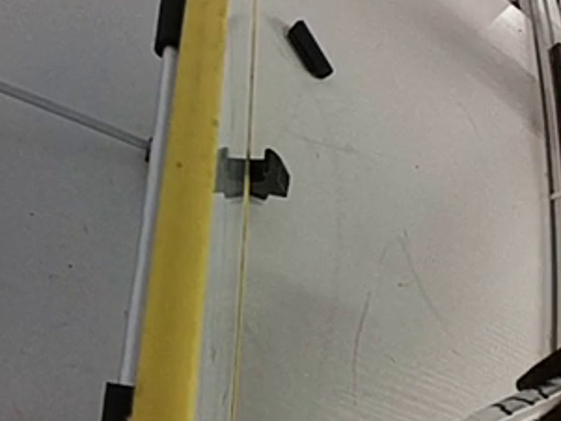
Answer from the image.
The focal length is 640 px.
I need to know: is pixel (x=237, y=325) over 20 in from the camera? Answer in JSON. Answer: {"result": false}
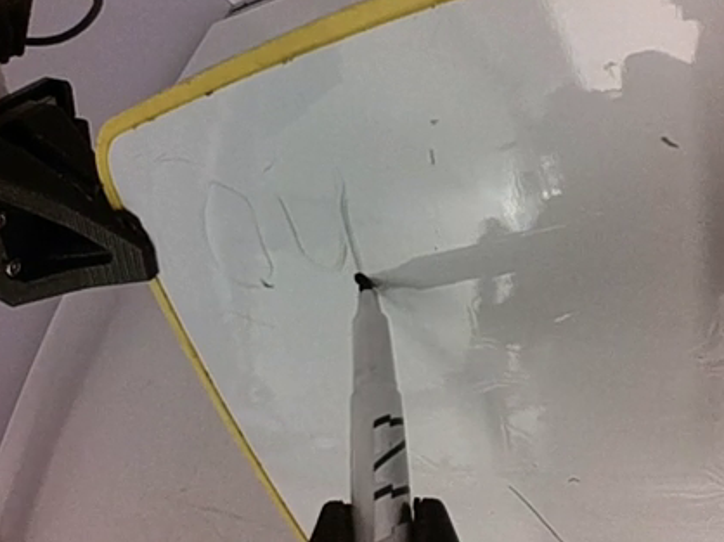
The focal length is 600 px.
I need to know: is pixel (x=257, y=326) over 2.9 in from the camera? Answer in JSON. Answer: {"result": true}
